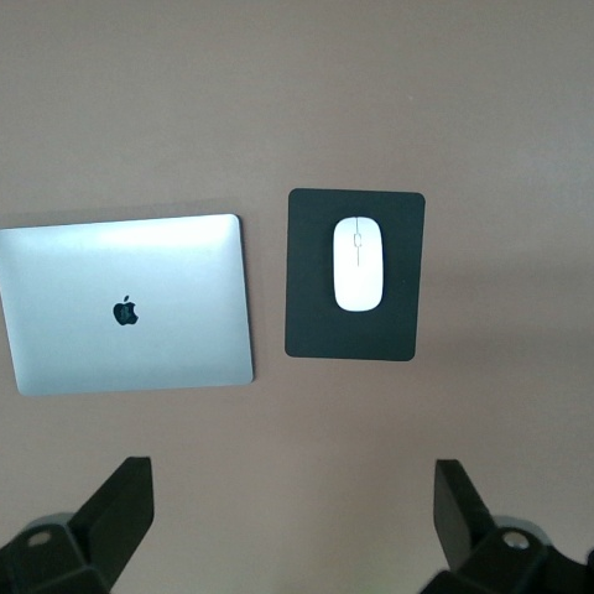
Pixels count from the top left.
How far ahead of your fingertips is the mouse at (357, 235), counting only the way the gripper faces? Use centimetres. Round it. 41 centimetres.
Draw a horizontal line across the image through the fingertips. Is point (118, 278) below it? No.
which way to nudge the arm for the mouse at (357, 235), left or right Right.
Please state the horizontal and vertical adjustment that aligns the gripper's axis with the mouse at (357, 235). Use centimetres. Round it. Right 5 centimetres and up 10 centimetres.
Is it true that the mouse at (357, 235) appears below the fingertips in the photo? No.
